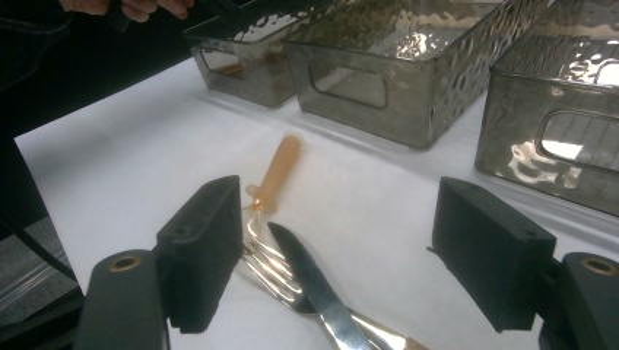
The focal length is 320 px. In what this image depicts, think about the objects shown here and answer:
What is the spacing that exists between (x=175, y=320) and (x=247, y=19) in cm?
47.1

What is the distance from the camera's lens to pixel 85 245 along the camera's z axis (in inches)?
10.02

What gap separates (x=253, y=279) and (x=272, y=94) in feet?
0.697

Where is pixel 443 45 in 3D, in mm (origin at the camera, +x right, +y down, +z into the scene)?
(167, -162, 391)

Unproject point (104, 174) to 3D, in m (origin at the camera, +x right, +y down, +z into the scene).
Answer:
(-0.213, -0.002, 0.328)

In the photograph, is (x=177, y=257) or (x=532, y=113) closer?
(x=177, y=257)

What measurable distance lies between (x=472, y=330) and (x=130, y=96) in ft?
1.669

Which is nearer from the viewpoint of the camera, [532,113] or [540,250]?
[540,250]

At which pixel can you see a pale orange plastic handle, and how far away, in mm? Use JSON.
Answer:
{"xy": [270, 181], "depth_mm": 260}

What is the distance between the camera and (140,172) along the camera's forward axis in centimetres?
31.8

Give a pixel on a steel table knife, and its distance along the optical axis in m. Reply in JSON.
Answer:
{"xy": [317, 290], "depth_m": 0.183}

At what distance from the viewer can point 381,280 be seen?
0.602 ft

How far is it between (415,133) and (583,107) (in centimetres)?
10.5

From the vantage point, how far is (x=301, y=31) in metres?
0.309

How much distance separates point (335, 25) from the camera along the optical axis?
344 mm

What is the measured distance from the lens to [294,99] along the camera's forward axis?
364mm

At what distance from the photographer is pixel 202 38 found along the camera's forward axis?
36.6 cm

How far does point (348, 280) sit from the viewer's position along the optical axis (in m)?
0.188
